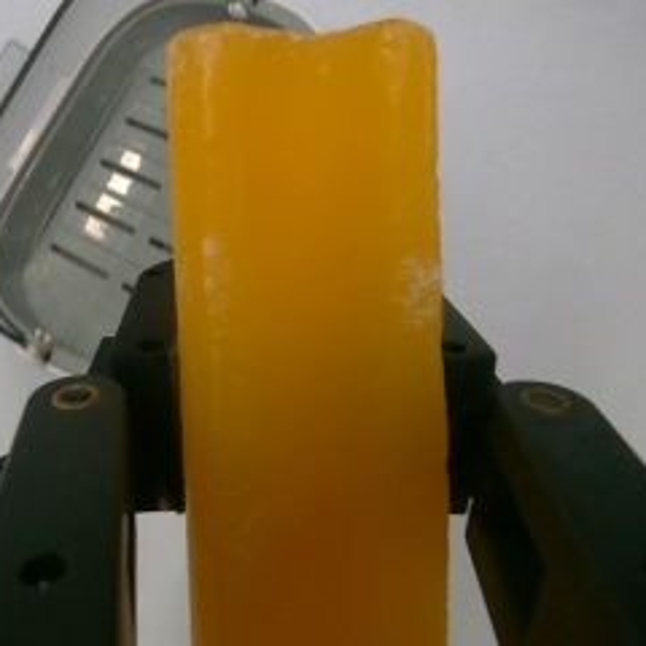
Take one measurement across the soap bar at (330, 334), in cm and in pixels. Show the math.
Physical size ≈ 3.4 cm
Opposite edges: (178, 339), (439, 331)
Apparent size = √((439 - 178)² + (339 - 331)²) = 261 px
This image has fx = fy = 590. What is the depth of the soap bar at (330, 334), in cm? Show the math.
Distance = focal length × physical size / apparent size = 590 × 3.4 / 261 = 7.7 cm
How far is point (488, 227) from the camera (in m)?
0.210
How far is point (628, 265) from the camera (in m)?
0.206
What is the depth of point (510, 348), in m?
0.206
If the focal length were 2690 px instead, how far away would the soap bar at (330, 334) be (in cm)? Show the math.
Distance = focal length × physical size / apparent size = 2690 × 3.4 / 261 = 35.0 cm
